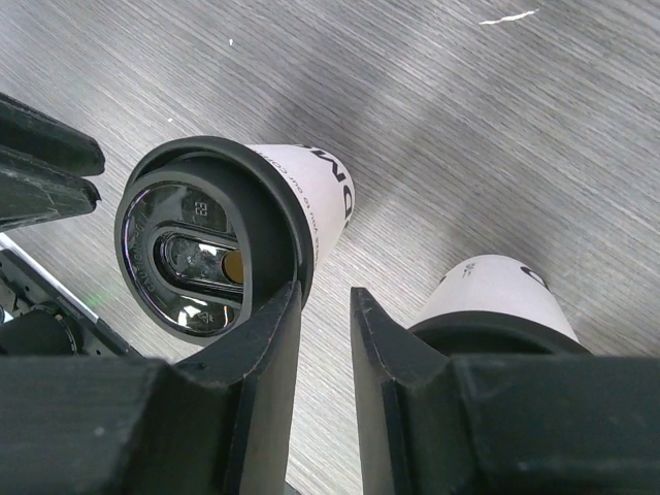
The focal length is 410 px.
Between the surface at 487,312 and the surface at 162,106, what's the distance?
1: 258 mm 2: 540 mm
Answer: 1
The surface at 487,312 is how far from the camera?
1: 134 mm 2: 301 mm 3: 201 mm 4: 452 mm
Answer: 1
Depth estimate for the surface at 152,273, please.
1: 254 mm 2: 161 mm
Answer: 2
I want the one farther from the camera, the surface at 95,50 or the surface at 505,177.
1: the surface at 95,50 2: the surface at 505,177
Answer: 1
